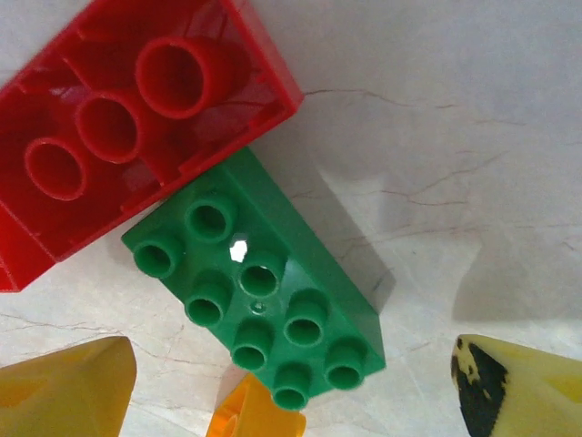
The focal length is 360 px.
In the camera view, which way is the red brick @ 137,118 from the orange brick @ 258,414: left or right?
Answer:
left
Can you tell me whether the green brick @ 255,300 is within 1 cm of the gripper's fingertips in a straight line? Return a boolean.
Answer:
false
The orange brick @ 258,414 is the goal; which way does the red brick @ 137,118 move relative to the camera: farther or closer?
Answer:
farther
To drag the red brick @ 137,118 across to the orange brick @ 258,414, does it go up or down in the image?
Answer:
down
